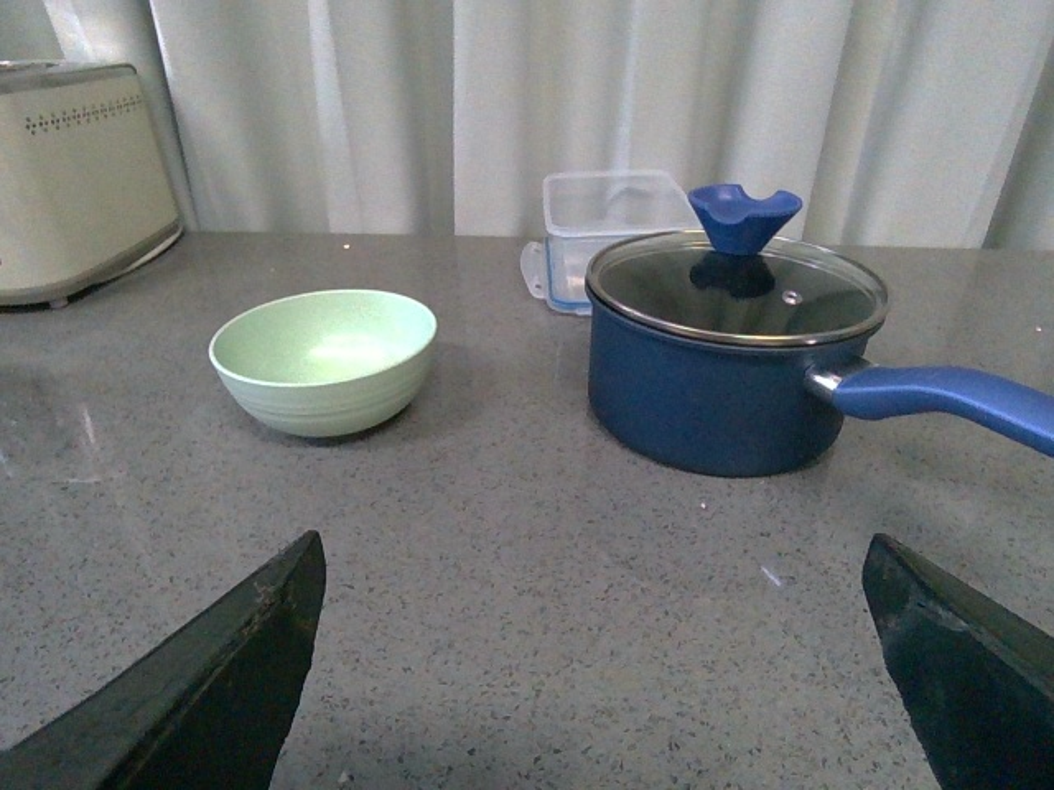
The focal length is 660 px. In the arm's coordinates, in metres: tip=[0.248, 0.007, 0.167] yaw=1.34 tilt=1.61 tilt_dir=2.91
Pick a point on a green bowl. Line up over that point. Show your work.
Green bowl: pixel (320, 362)
Where the gripper would land: below the picture
Gap right in the picture ≈ -0.154 m
Gap up in the picture ≈ 0.329 m
Picture right, in the arm's axes = (cos(yaw), sin(yaw)) = (cos(1.34), sin(1.34)) = (0.229, 0.973)
Picture up, in the arm's axes = (-sin(yaw), cos(yaw)) = (-0.973, 0.229)
Move = gap right * picture right + gap up * picture up = -0.154 * (0.229, 0.973) + 0.329 * (-0.973, 0.229) = (-0.355, -0.075) m
Goal = tip + move = (0.248, 0.007) + (-0.355, -0.075) = (-0.107, -0.068) m
Length of the move = sqrt((-0.355)^2 + (-0.075)^2) = 0.363 m
Lined up to begin with (within 0.02 m)? 0.363 >= 0.02, so no
